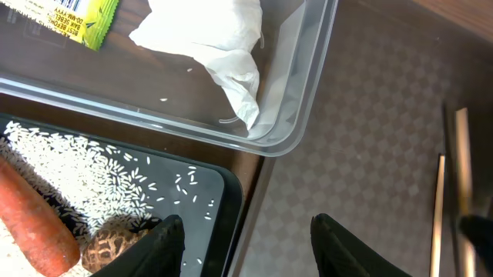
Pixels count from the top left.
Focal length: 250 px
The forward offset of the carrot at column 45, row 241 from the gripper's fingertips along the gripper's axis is 6 cm.
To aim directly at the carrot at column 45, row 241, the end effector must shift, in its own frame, down.
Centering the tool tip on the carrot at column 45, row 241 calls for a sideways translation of 14 cm to the left.
